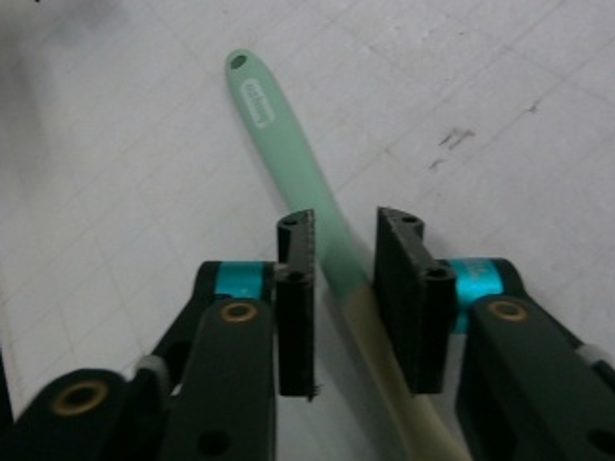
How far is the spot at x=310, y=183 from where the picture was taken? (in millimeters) Its depth is about 127 millimeters.
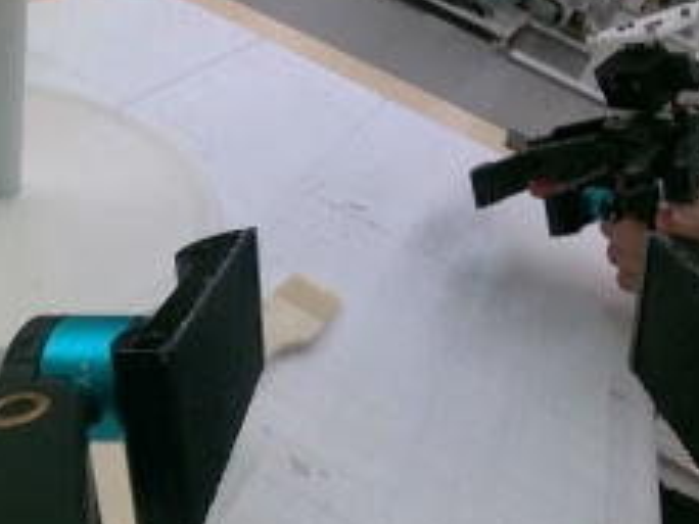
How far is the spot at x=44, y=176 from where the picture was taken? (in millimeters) Its depth is about 338 millimeters.
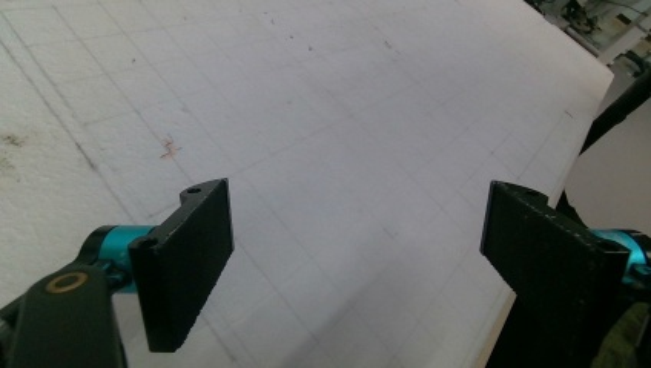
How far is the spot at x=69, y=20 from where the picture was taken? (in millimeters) Its depth is about 153 millimeters.
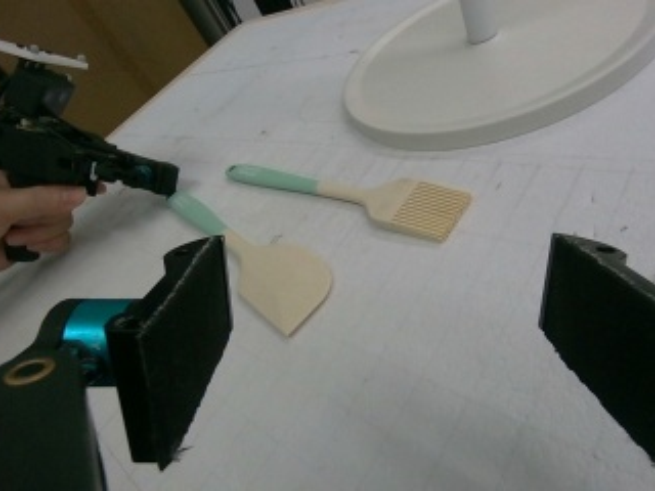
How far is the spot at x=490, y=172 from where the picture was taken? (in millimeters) Its depth is about 219 millimeters.
